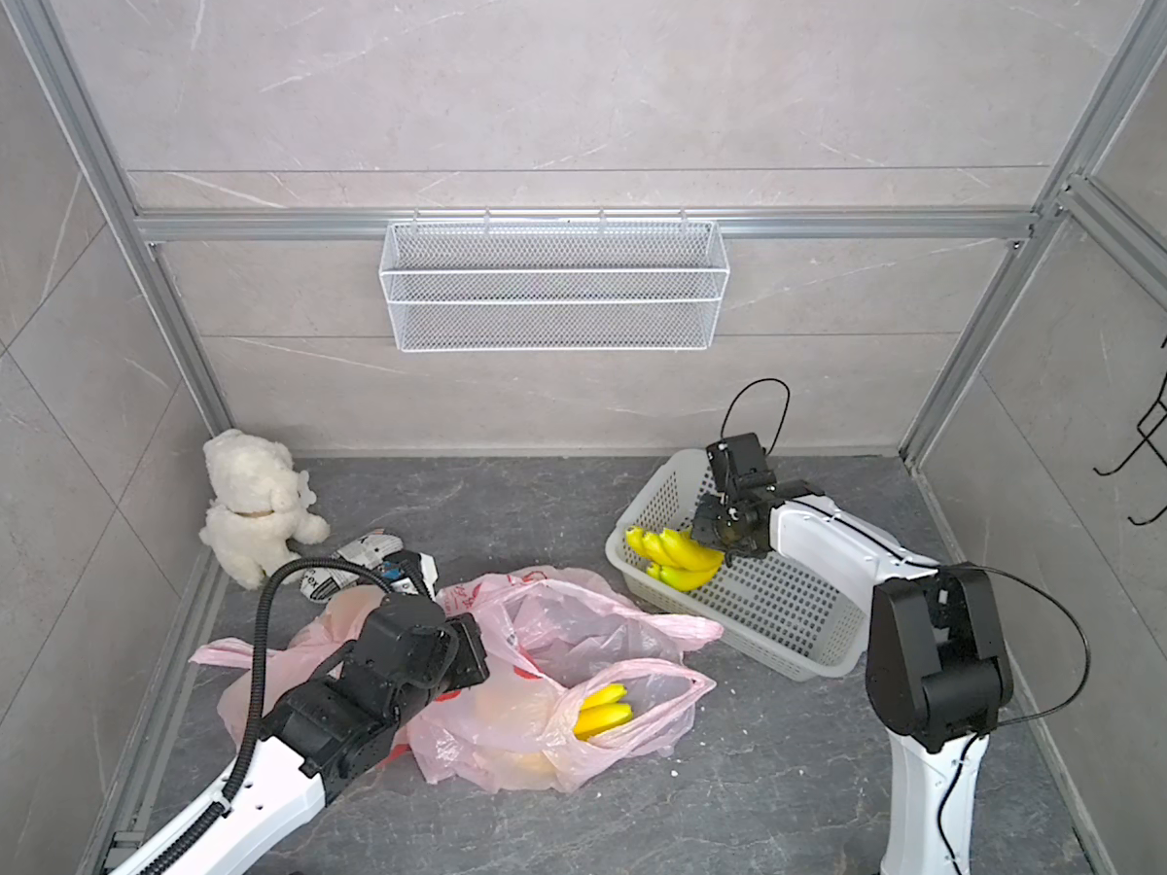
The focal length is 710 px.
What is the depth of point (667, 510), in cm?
110.0
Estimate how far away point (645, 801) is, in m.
0.859
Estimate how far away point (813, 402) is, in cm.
119.3
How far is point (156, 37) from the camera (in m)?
0.784
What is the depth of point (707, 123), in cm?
85.1
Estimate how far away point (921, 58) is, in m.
0.803
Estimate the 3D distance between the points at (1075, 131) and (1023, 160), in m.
0.055
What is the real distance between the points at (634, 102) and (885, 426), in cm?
72.4
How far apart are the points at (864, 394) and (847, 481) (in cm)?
14.7
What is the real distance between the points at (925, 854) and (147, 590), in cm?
100.1
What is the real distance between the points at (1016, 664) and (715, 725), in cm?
48.4
